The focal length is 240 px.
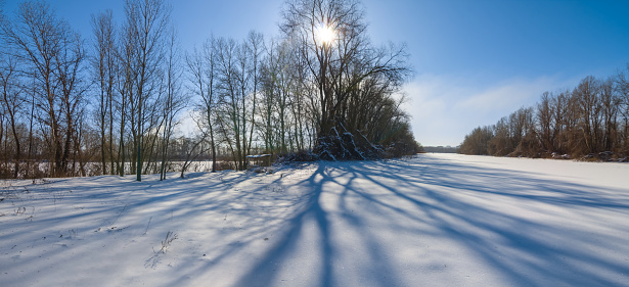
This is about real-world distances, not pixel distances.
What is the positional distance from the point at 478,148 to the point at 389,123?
33447 mm

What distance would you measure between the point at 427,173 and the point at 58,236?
9.51m

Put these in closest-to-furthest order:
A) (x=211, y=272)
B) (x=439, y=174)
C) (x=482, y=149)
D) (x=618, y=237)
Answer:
1. (x=211, y=272)
2. (x=618, y=237)
3. (x=439, y=174)
4. (x=482, y=149)

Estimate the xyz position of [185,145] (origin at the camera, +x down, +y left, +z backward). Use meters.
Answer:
(0.13, 8.41, -15.53)

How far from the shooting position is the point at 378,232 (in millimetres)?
2965

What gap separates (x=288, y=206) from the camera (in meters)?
4.34

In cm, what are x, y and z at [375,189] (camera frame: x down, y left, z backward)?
(109, -145, -562)

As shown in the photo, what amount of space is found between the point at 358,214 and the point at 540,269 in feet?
6.87

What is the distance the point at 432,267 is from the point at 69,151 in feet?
59.5

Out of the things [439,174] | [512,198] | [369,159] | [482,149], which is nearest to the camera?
[512,198]

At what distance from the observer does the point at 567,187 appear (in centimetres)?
557

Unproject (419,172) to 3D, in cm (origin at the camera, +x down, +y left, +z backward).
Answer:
(113, -415, -938)

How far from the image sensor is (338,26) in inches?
577

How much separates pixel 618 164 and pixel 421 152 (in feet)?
113

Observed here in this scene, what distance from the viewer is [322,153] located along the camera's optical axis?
1362cm

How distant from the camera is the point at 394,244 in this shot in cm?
260

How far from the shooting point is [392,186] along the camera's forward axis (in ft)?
19.4

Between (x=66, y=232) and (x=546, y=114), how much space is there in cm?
4071

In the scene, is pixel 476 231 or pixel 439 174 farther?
pixel 439 174

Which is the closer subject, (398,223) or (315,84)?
(398,223)

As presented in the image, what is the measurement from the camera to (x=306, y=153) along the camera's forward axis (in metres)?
13.2

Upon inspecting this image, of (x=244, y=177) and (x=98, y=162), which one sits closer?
(x=244, y=177)

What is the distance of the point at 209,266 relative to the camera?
2.18 metres
